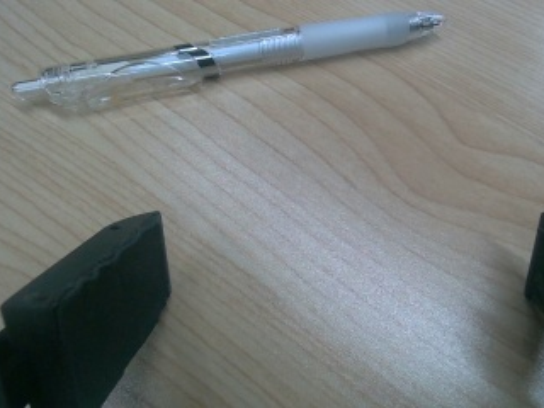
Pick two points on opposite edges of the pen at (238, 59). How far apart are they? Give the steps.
Actual size ≈ 14.8 cm
Opposite edges: (17, 98), (441, 25)
Apparent size = √((441 − 17)² + (98 − 25)²) = 430 px
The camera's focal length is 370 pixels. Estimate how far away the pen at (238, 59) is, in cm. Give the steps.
Depth = focal length × actual size / apparent size = 370 × 14.8 / 430 = 12.7 cm
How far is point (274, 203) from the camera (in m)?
0.109
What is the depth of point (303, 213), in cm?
10.8
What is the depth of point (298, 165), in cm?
11.5
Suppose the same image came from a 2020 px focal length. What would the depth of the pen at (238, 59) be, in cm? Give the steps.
Depth = focal length × actual size / apparent size = 2020 × 14.8 / 430 = 69.5 cm
